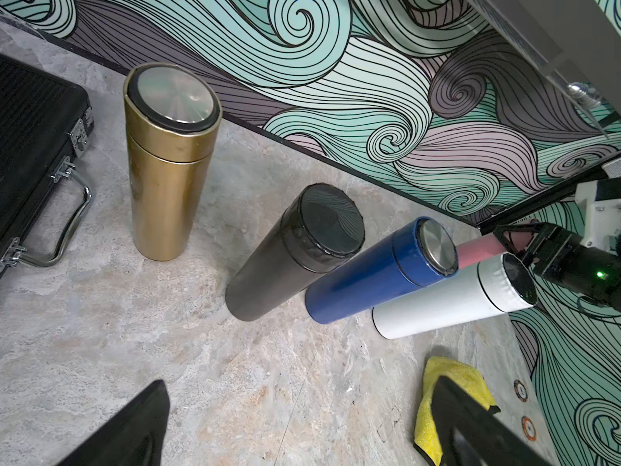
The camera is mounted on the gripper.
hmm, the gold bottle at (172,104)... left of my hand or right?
left
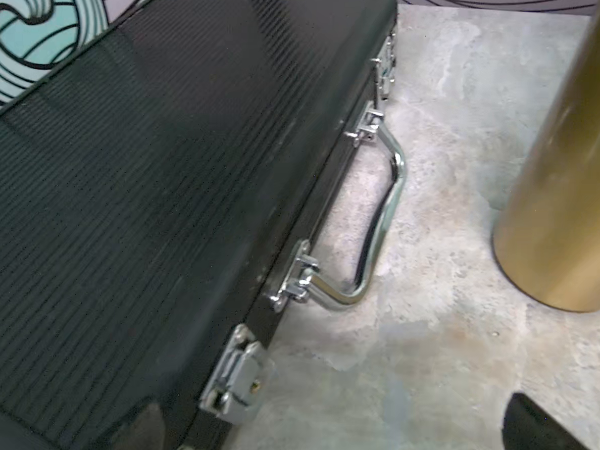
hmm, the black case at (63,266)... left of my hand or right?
left
